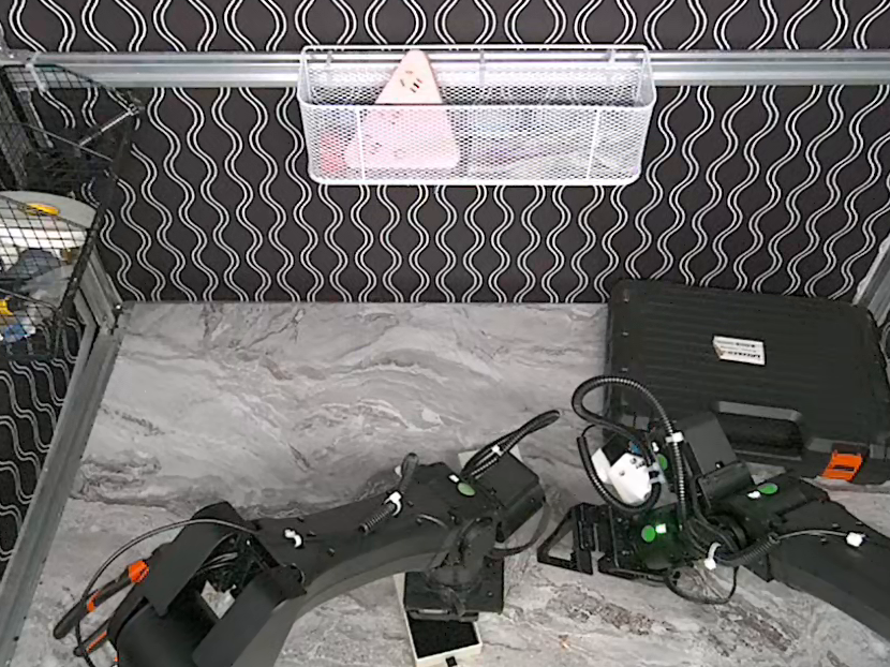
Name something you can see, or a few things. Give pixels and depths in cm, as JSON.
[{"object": "black plastic tool case", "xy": [815, 382], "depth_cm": 105.1}, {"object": "pink triangular card", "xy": [409, 127], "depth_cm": 87.9}, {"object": "black wire corner basket", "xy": [32, 276], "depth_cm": 86.3}]
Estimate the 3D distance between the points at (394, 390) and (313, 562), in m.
0.623
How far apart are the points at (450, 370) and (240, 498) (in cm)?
34.7
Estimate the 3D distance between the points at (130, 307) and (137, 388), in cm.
16.7
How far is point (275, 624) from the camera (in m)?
0.480
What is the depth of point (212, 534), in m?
0.506
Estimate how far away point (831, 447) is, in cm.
98.8
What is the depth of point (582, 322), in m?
1.219
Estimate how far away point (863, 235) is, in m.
1.170
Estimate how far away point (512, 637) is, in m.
0.908
